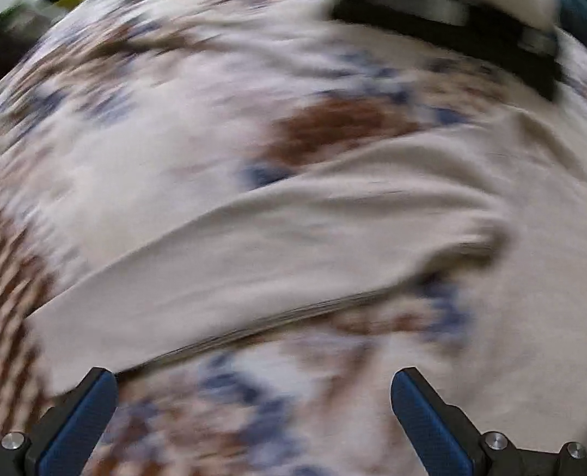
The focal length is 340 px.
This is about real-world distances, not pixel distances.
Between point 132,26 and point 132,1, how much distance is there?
0.421ft

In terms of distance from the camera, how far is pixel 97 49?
365 millimetres

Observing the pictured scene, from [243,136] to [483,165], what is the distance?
20.5 centimetres

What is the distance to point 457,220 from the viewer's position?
0.229 metres

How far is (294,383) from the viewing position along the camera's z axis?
0.192 meters

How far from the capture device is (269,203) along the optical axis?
0.234m

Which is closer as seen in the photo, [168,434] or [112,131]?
[168,434]

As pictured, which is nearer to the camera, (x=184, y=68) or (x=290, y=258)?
(x=290, y=258)

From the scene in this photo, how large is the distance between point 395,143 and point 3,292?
0.386 metres

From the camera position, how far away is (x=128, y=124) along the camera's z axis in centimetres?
28.8

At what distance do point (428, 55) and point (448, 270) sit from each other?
0.240 m

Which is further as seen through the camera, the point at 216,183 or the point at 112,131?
the point at 112,131

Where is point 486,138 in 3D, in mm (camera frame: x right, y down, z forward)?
(178, -93, 258)

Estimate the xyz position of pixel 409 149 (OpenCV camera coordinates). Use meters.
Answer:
(0.093, -0.071, 0.249)

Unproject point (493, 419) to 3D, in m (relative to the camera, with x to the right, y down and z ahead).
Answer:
(0.135, 0.111, 0.163)

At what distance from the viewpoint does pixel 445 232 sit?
0.743 feet

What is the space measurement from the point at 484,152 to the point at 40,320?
40.2 centimetres

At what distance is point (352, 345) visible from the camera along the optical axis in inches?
7.84

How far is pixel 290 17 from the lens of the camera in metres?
0.337

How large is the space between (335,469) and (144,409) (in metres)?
0.134

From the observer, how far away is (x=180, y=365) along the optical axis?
0.653ft

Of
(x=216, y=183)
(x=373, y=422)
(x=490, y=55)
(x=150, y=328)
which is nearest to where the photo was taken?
(x=373, y=422)

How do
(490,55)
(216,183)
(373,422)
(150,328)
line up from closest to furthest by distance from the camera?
(373,422), (150,328), (216,183), (490,55)
